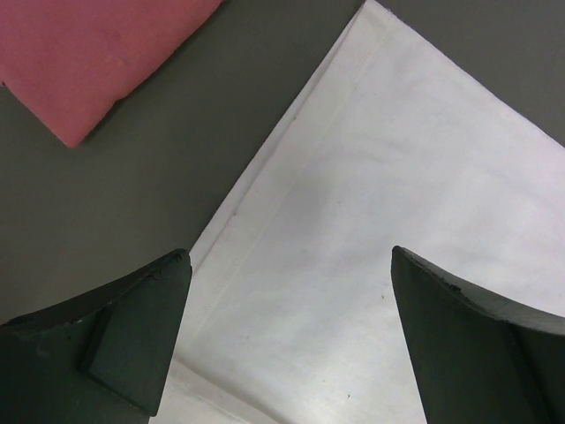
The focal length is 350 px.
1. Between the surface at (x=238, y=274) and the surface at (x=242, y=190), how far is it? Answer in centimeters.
~5.0 centimeters
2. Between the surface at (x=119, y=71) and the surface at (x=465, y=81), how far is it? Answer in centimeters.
~20.4 centimeters
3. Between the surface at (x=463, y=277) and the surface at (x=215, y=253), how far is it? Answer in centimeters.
~16.0 centimeters
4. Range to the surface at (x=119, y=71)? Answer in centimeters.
~17.3 centimeters
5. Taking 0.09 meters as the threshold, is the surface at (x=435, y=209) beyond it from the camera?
Yes
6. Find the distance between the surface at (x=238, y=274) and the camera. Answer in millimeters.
~207 millimeters
